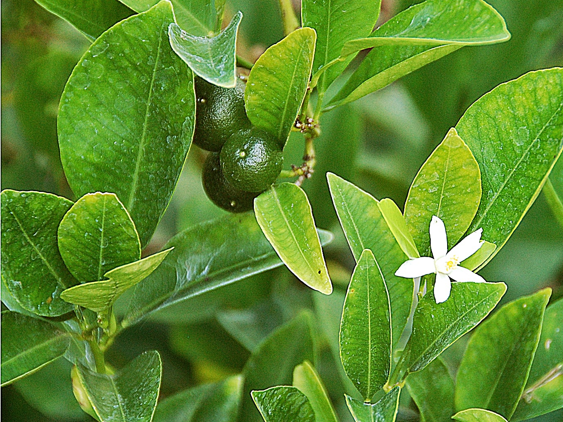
> Quick one: is the green leaf @ (x=137, y=129) under 80 millimeters wide?
(1) No (2) Yes
2
> How long is the unripe calamondin fruit @ (x=218, y=113), measured along its longest visible side?
(1) 21 millimeters (2) 36 millimeters
1
> bigger one? the green leaf @ (x=137, y=129) vs the fruit cluster
(1) the fruit cluster (2) the green leaf
2
